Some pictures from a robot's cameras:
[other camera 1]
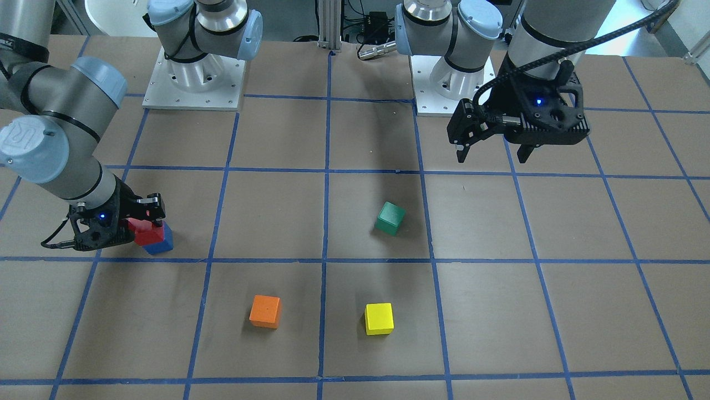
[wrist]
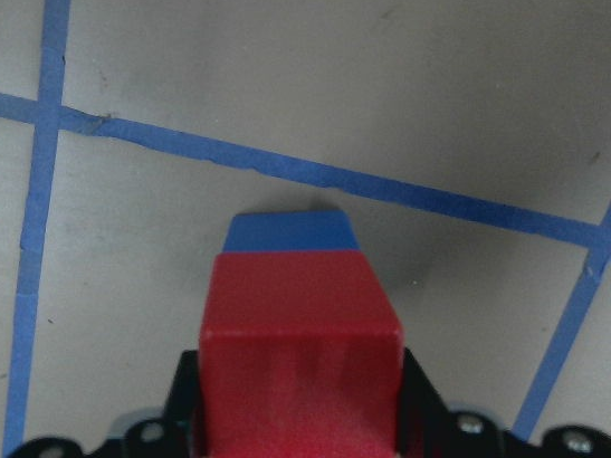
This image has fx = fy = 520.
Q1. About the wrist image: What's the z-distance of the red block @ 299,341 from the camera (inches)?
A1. The camera is 5.0 in from the red block @ 299,341.

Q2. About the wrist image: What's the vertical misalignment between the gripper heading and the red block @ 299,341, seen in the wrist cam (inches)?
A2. About 1.0 in up.

